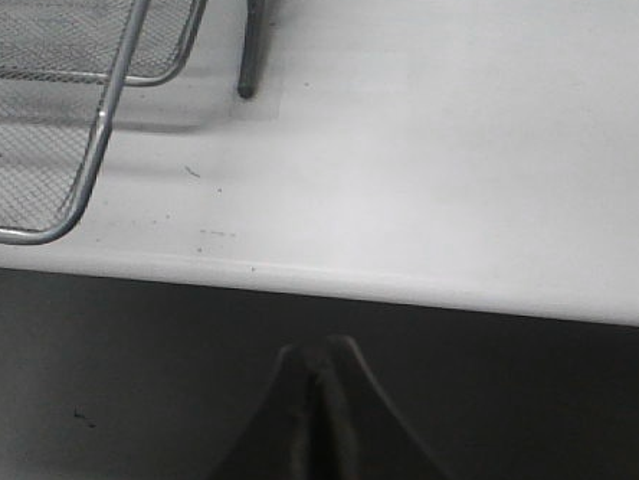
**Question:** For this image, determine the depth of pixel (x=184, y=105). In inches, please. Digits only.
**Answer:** 16.7

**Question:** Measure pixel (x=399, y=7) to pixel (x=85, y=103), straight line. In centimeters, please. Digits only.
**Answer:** 20.5

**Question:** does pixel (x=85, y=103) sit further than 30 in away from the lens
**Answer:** no

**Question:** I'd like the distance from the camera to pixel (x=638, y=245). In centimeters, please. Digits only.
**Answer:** 36.8

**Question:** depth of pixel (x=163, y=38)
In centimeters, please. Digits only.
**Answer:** 40.0

